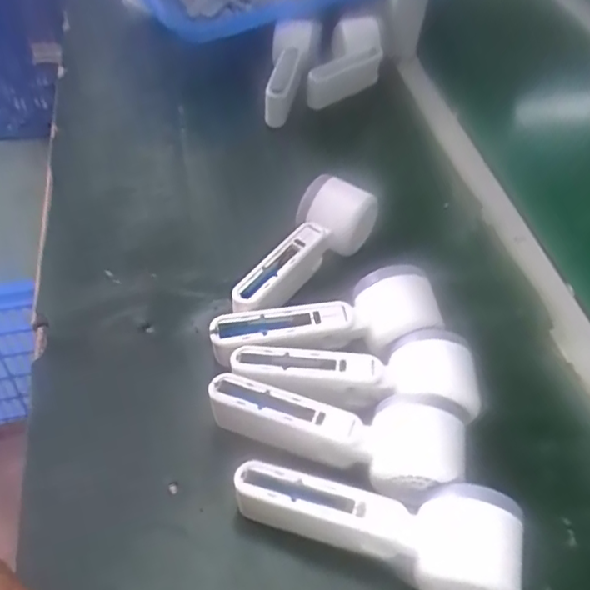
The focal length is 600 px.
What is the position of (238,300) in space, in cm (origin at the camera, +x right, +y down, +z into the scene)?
(-4.0, 0.4, 43.3)

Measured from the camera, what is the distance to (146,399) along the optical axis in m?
0.417

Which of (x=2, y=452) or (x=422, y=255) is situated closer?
(x=422, y=255)

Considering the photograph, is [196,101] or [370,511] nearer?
[370,511]

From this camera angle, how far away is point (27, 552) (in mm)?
352

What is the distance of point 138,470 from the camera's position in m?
0.390

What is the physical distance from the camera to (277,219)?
0.580 meters

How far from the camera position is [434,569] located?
32.7 cm

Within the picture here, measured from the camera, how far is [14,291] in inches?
31.27

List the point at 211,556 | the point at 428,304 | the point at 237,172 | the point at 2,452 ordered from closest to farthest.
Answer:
the point at 211,556 → the point at 428,304 → the point at 237,172 → the point at 2,452

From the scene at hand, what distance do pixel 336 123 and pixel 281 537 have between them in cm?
45.8

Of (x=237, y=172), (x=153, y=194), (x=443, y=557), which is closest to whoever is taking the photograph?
(x=443, y=557)

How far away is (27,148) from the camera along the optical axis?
1161 millimetres

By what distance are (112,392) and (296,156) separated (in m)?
0.334

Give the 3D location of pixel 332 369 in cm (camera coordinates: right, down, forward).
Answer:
(2.5, 5.0, 40.3)

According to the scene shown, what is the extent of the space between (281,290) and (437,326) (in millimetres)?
116

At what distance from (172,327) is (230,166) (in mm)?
206

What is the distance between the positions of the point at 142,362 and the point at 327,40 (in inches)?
16.25

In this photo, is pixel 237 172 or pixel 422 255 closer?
pixel 422 255

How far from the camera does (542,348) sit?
18.33 inches

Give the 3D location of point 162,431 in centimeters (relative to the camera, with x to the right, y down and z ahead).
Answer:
(-8.9, 9.2, 40.6)

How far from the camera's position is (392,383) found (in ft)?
1.341

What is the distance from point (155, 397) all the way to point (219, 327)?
0.066 m
